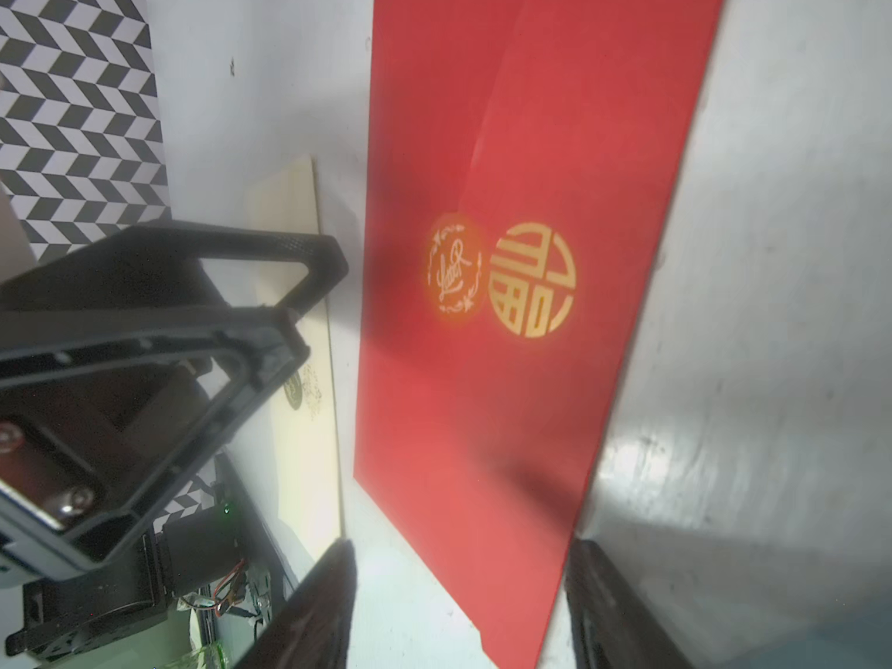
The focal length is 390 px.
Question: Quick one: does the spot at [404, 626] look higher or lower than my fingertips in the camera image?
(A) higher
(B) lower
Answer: B

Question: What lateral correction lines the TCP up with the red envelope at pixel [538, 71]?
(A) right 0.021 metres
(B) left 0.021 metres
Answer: A

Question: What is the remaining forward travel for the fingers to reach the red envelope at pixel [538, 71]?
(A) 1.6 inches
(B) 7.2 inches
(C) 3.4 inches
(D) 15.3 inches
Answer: A

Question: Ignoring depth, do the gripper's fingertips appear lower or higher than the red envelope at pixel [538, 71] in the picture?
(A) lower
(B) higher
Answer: A

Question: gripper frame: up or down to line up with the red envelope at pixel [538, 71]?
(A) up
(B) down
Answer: A

